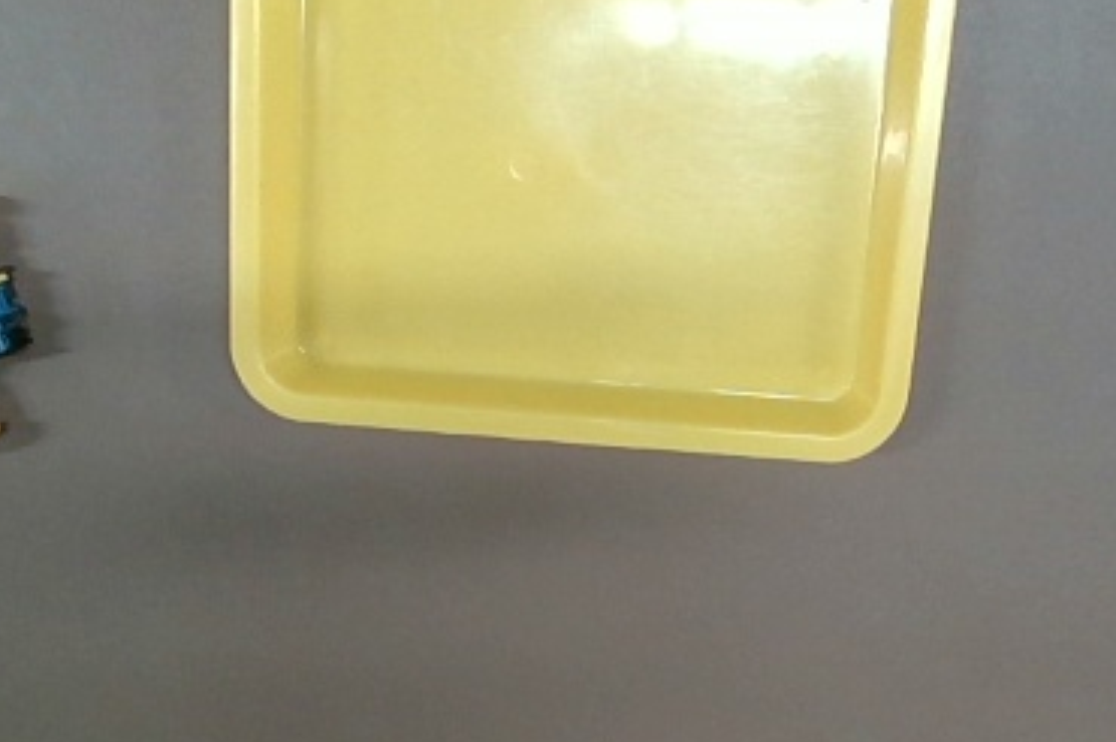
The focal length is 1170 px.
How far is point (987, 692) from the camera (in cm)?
62.8
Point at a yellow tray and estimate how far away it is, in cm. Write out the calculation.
Pixel: (586, 140)
Endpoints: (232, 132), (930, 185)
Span in the image = sqrt((930 - 232)^2 + (185 - 132)^2) = 700 px
Physical span: about 32.9 cm
Depth = focal length * physical span / span in the image = 1170 * 32.9 / 700 = 55.0 cm
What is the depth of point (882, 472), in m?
0.603
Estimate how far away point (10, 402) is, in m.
0.608
